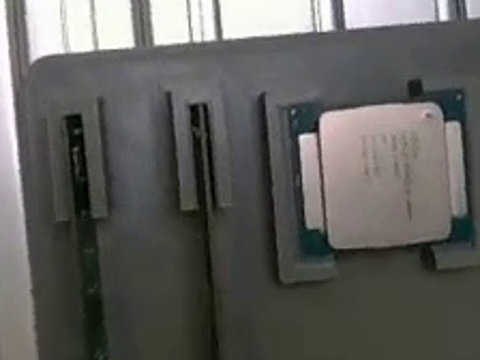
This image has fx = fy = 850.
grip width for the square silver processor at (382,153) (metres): 0.04
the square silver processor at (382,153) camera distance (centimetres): 25
